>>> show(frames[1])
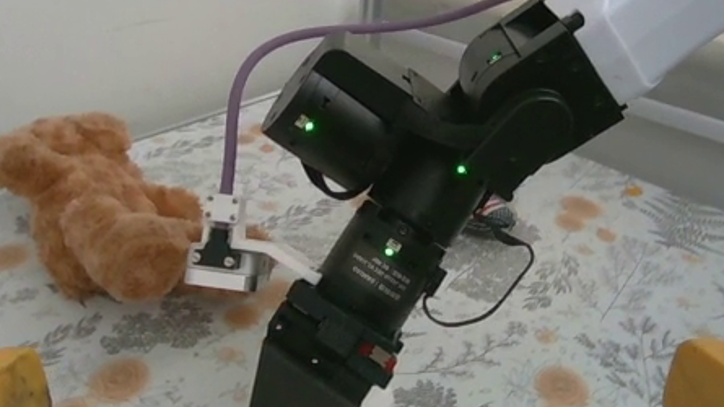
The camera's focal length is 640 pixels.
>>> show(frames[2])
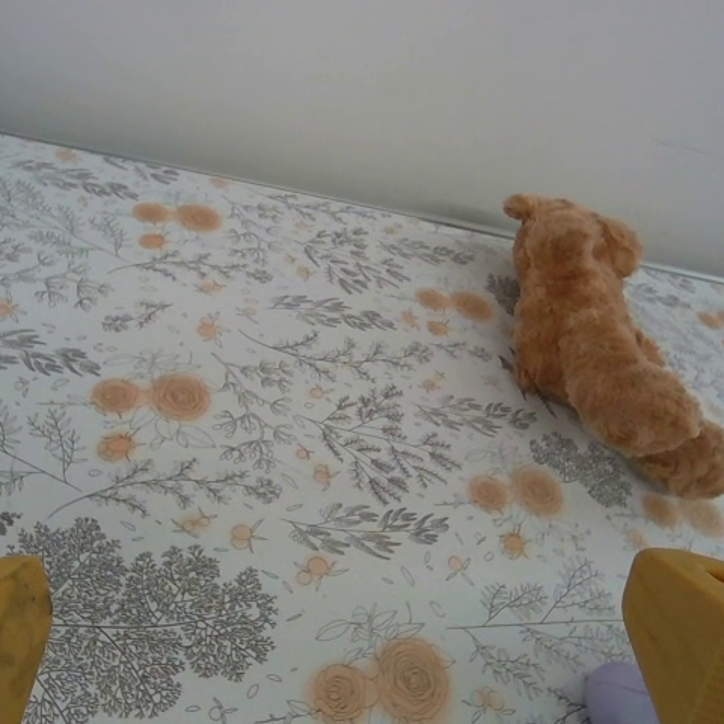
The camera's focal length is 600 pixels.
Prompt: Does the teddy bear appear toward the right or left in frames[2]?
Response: right

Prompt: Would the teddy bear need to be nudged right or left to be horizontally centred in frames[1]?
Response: right

